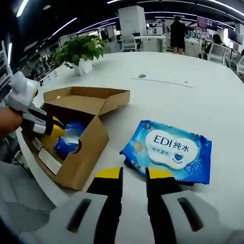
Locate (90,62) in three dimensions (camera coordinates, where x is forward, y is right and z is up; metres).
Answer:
(0.684, -0.242, 0.434)

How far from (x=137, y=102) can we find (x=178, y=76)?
0.27 meters

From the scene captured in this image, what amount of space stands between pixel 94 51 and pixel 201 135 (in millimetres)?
722

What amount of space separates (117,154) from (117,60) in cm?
77.1

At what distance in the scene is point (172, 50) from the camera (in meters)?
2.04

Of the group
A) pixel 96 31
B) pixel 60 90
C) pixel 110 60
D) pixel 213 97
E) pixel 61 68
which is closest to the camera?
pixel 213 97

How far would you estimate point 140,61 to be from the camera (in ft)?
2.16

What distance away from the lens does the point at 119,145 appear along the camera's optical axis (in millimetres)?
257

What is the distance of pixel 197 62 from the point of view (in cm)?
55.7

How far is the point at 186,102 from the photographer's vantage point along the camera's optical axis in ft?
1.01

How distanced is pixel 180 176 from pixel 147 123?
0.448 feet

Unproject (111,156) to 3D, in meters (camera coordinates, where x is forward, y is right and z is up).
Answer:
(0.242, -0.027, -0.080)

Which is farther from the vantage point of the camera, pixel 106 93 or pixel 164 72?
pixel 164 72

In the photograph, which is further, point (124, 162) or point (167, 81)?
point (167, 81)

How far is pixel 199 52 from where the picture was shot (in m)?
1.80

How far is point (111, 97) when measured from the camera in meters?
0.22

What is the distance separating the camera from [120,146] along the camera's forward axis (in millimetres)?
256
